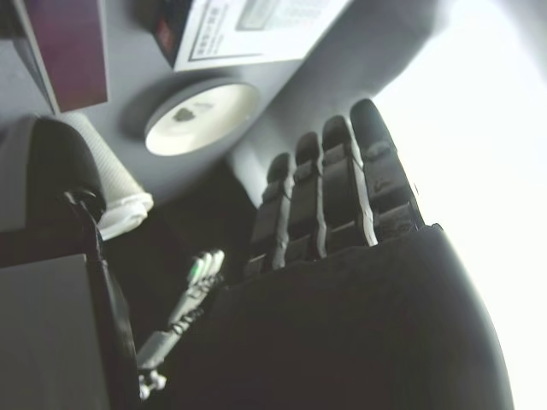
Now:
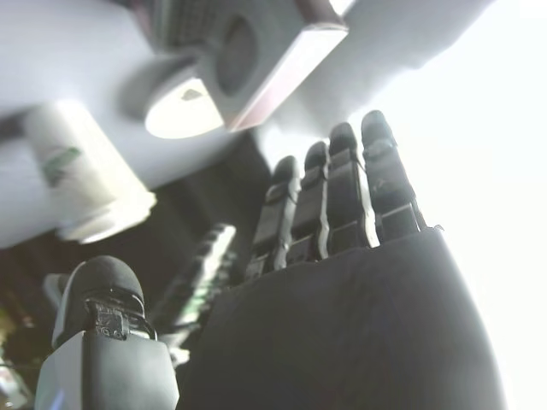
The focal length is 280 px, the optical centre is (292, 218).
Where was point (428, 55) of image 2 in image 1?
[379, 78]
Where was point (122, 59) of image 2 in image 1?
[135, 78]
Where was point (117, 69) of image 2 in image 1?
[129, 87]
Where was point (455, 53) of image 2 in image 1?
[401, 75]
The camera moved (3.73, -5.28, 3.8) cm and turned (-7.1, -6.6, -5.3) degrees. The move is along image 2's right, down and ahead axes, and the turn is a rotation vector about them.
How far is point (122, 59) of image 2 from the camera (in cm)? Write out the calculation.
Match in image 1: (135, 78)
Lens distortion: small
With the camera's turn undone = (135, 78) rotated by (7.1, 6.6, 5.3) degrees = (180, 28)
Parallax in x = 180 − 122 = 58 px
Pixels from centre = 180 − 292 = -112 px
Depth = (focal length × move right − pixels from centre × move ahead) / parallax = (280 × 3.73 − (-112) × 3.8) / 58 = (1044.4 − (-425.6)) / 58 = 1470 / 58 = 25.3 cm
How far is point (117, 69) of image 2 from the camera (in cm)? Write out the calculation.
Match in image 1: (129, 87)
Lens distortion: small
With the camera's turn undone = (129, 87) rotated by (7.1, 6.6, 5.3) degrees = (174, 37)
Parallax in x = 174 − 117 = 57 px
Pixels from centre = 174 − 292 = -118 px
Depth = (focal length × move right − pixels from centre × move ahead) / parallax = (280 × 3.73 − (-118) × 3.8) / 57 = (1044.4 − (-448.4)) / 57 = 1492.8 / 57 = 26.2 cm
